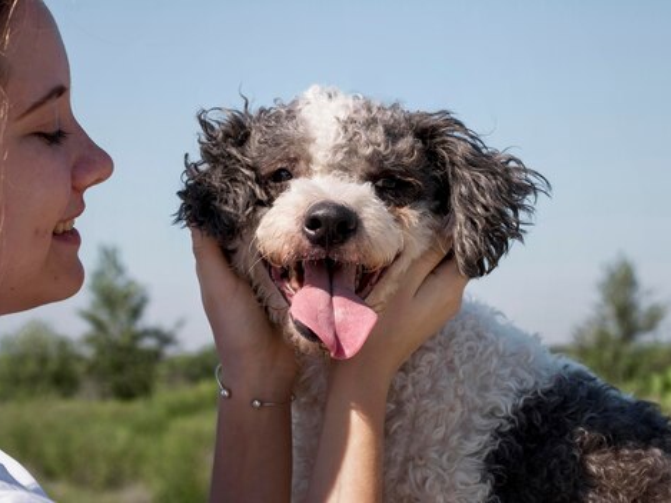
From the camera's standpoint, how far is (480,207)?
313cm

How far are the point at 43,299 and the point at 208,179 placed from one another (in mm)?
1066

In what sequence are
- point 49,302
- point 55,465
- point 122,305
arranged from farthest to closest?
1. point 122,305
2. point 55,465
3. point 49,302

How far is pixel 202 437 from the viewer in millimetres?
12437

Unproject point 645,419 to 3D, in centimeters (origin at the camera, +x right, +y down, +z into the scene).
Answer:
(103, 56, 321)

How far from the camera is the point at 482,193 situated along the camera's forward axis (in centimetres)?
317

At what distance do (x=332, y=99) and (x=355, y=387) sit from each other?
1.11 metres

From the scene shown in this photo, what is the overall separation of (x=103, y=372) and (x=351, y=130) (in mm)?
15522

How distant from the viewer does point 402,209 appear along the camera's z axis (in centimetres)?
318

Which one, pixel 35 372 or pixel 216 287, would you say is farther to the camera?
pixel 35 372

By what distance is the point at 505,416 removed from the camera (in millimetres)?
3175

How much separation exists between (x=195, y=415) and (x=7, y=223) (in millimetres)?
12361

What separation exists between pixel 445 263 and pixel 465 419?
528mm

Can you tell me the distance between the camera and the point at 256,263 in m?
3.05

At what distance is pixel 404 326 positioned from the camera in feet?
9.24

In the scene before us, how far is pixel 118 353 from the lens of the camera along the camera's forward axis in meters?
17.7

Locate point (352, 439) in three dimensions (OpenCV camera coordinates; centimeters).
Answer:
(5, 51, 264)

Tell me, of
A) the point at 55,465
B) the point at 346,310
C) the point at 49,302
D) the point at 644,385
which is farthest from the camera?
the point at 55,465

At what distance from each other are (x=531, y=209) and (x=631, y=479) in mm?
946

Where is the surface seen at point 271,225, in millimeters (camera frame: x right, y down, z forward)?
(-198, -81, 2976)

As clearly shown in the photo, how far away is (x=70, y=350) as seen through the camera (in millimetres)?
18225

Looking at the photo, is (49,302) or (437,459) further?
(437,459)

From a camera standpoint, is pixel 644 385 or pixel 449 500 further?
pixel 644 385
